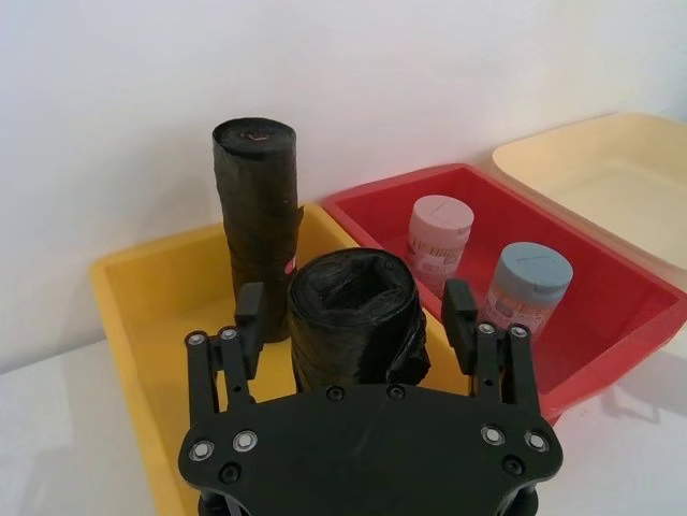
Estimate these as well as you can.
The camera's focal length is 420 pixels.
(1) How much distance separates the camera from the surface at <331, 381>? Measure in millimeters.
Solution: ~163 millimeters
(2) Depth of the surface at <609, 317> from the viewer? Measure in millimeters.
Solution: ~351 millimeters
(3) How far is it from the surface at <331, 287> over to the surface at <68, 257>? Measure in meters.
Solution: ~0.223 meters
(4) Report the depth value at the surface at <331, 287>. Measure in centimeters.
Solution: ~16.7 centimeters
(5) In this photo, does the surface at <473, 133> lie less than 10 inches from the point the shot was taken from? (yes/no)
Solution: no
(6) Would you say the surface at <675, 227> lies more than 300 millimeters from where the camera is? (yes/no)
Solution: yes
